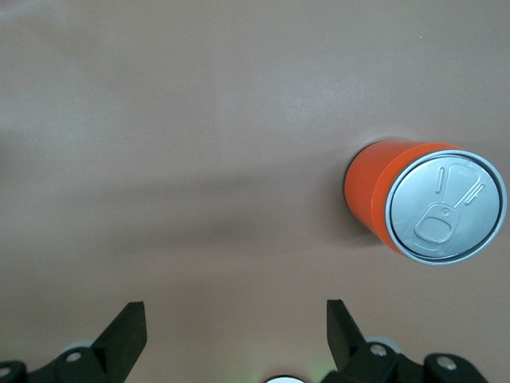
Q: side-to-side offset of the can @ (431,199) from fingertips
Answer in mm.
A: right by 255
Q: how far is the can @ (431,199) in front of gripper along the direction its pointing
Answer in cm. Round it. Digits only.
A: 26
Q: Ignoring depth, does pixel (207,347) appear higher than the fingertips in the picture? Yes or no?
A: No
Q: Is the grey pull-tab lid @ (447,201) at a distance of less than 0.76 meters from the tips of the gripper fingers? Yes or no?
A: Yes
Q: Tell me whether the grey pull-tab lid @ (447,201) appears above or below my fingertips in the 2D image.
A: Above
